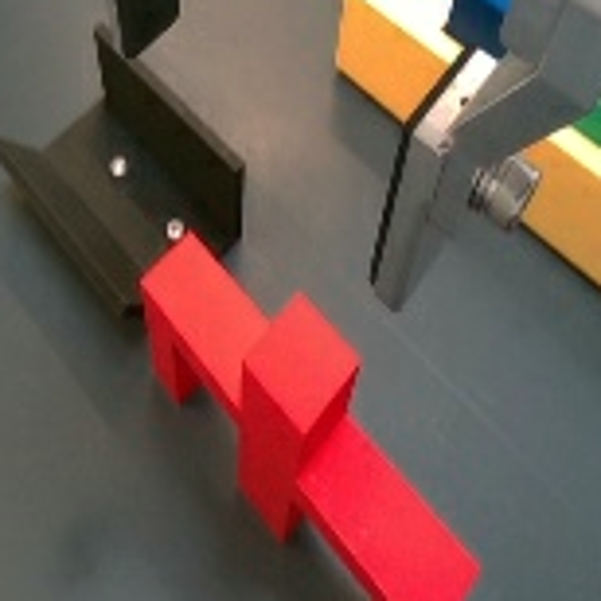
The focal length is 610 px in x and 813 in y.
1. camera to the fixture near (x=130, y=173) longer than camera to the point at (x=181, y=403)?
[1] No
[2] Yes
2
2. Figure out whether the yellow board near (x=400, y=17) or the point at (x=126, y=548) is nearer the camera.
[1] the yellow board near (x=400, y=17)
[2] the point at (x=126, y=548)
2
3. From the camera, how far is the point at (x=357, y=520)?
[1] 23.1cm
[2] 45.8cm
1
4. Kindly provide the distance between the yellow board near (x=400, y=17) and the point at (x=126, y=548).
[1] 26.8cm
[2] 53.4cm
1
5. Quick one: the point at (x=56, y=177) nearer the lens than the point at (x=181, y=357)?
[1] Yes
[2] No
2
